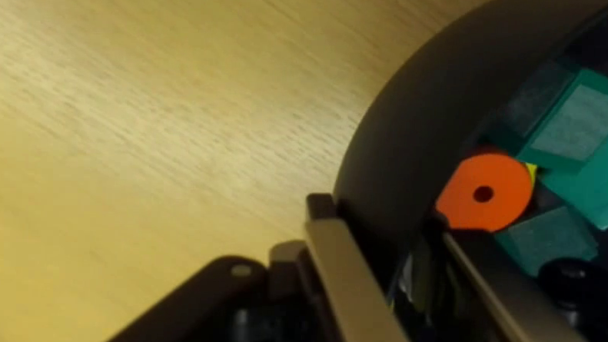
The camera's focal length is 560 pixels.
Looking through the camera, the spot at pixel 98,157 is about 30.2 centimetres away.
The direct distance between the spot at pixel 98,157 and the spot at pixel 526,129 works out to 21.4 centimetres.
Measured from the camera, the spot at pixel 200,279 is 11.5 centimetres away.
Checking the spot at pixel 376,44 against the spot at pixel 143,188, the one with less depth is the spot at pixel 376,44.
